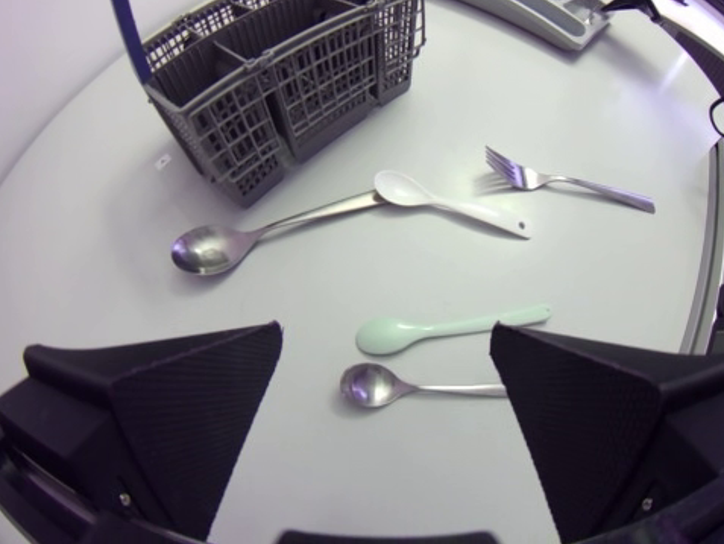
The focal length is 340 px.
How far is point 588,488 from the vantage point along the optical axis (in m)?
0.05

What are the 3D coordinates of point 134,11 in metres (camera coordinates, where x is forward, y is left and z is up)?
(0.380, 0.427, 0.451)

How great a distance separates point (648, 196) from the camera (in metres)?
0.26

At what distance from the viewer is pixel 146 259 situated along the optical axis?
0.26 meters

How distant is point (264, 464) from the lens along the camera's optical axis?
20.1cm

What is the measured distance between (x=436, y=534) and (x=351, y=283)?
0.19 meters

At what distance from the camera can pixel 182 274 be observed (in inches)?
10.02

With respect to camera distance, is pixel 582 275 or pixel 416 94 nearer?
pixel 582 275

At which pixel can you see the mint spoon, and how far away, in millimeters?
(445,327), 227 millimeters

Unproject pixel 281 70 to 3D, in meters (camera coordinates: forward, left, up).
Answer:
(0.191, 0.054, 0.128)

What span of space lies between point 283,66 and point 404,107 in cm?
15.2

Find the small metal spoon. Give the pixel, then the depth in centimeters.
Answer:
[401,388], 21.4 centimeters

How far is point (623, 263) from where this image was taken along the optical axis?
233 millimetres

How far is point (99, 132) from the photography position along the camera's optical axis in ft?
1.11

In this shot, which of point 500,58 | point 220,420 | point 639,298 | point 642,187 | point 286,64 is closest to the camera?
point 220,420

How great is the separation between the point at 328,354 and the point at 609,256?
24.1 centimetres

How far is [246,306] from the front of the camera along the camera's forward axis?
242 millimetres

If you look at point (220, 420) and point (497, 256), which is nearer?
point (220, 420)

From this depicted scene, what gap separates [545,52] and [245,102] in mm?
397
